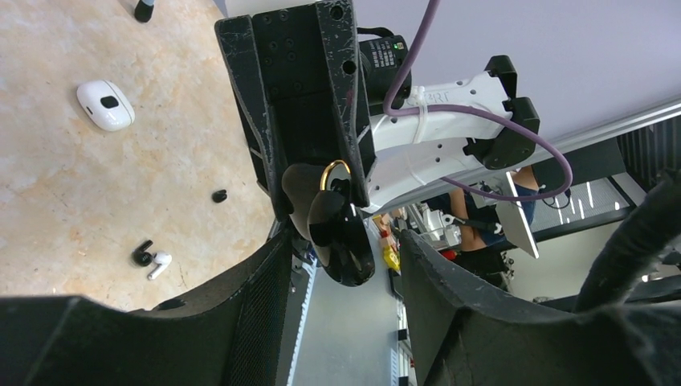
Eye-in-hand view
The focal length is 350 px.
The white charging case has a width of 4 cm.
The camera sees the white charging case at a depth of 36 cm.
Measured in 3D, the distance from the white earbud located at [161, 257] to the white charging case located at [105, 104] is 17 cm.
The white earbud appears at a camera distance of 37 cm.
